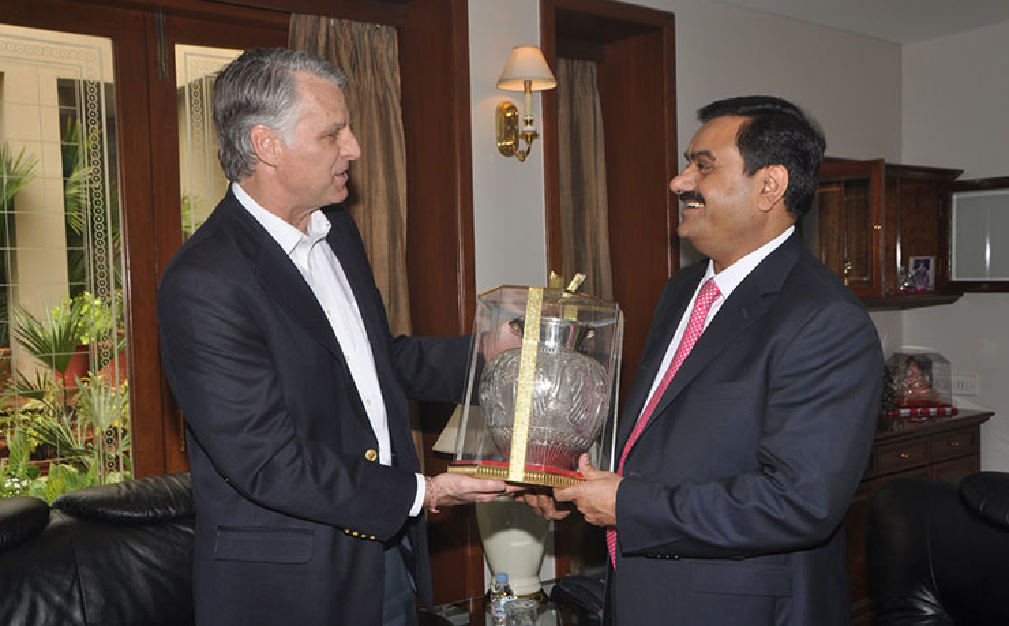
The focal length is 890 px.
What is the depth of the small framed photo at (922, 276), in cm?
487.1
